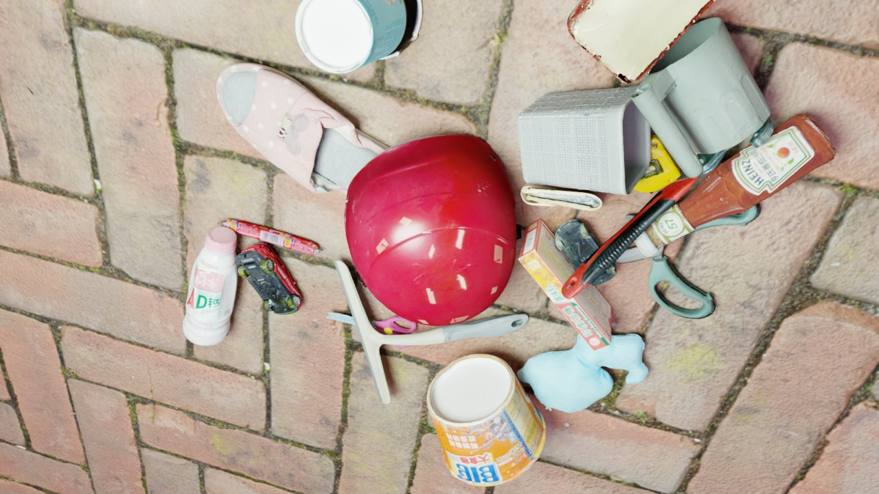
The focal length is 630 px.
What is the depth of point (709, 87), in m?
0.561
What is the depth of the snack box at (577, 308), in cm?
76.2
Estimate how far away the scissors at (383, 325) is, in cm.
91.0
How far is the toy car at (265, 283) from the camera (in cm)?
89.1
